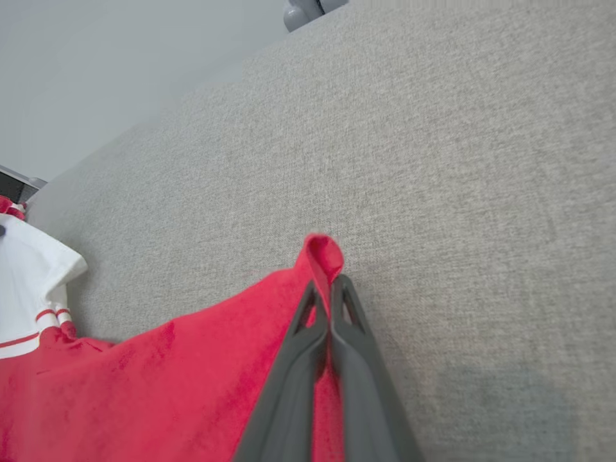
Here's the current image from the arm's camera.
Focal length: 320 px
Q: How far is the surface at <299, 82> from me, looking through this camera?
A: Relative to the camera, the surface at <299, 82> sits at a depth of 0.220 meters.
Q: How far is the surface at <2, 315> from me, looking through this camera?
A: Relative to the camera, the surface at <2, 315> sits at a depth of 0.260 meters.
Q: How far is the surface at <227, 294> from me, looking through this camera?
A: Relative to the camera, the surface at <227, 294> sits at a depth of 0.163 meters.
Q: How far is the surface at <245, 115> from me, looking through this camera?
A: Relative to the camera, the surface at <245, 115> sits at a depth of 0.237 meters.
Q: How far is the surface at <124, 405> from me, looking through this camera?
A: Relative to the camera, the surface at <124, 405> sits at a depth of 0.158 meters.
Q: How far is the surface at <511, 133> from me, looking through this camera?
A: Relative to the camera, the surface at <511, 133> sits at a depth of 0.123 meters.
